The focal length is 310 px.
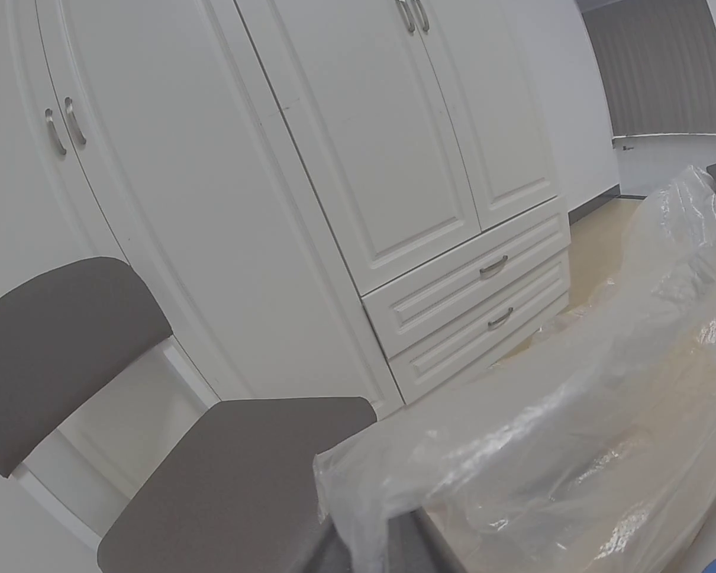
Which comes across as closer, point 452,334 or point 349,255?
point 349,255

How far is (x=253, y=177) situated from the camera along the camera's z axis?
0.590m

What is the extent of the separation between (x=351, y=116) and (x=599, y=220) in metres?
1.918

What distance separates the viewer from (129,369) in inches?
21.66

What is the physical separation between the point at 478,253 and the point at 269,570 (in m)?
0.817

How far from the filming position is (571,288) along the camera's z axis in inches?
45.49

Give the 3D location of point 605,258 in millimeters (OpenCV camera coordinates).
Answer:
(1212, -172, 1254)

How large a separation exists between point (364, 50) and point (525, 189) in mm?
600

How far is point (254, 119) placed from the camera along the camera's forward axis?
56.7 centimetres

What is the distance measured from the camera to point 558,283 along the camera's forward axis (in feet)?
3.266

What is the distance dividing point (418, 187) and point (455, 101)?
264 millimetres

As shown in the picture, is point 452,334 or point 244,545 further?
point 452,334

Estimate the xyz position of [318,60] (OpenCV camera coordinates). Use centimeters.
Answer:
(-8.7, -48.6, 58.5)

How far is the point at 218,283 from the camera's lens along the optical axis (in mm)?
601

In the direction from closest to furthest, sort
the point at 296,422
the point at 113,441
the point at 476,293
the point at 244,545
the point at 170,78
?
the point at 244,545, the point at 296,422, the point at 170,78, the point at 113,441, the point at 476,293

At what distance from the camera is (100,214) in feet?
1.603

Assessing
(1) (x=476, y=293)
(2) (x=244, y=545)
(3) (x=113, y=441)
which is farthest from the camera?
(1) (x=476, y=293)

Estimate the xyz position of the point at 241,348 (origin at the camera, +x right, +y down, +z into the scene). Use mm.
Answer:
(-256, 132, 641)

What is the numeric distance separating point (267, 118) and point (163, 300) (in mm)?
417

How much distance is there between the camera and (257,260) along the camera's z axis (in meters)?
0.623

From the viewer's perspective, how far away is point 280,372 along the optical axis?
683 millimetres

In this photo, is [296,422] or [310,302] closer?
[296,422]

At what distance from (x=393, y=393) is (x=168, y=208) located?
0.706 meters
